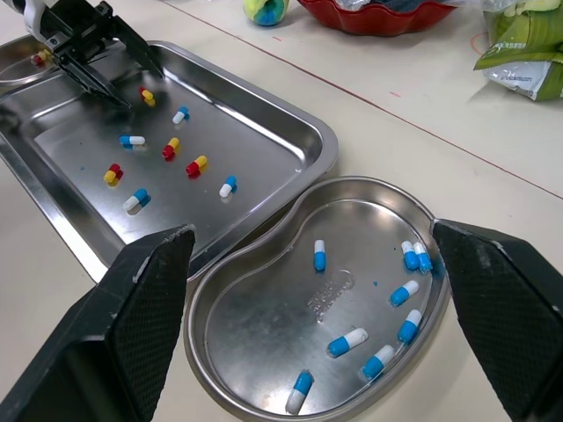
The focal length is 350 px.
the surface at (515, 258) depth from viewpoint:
2.7in
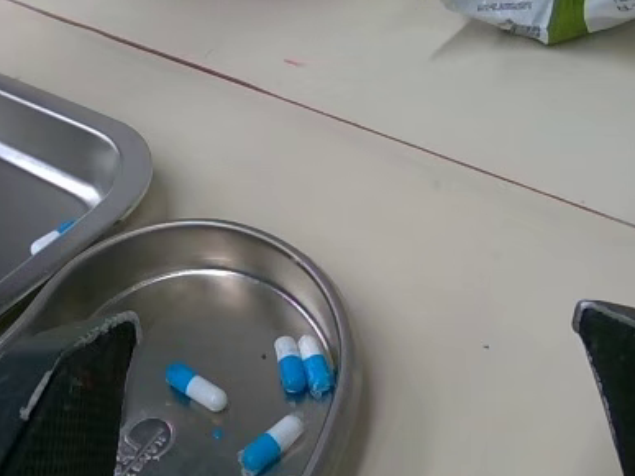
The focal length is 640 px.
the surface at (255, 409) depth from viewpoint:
7.7in
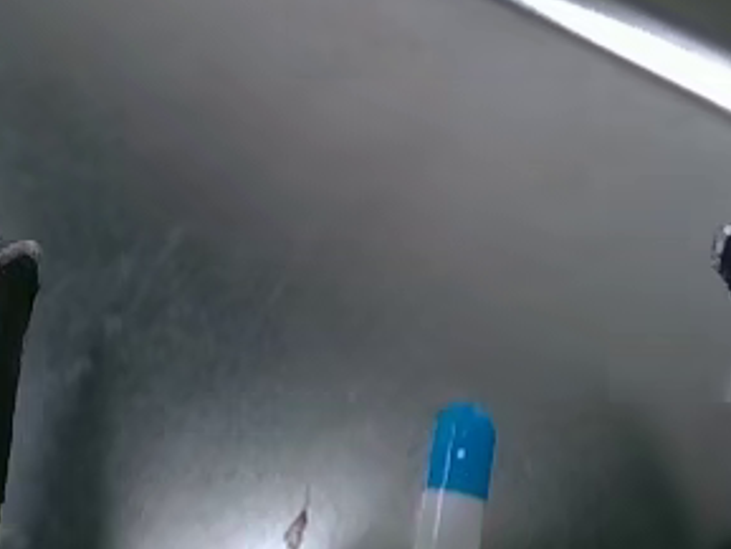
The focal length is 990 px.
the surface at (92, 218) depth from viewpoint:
5.1in
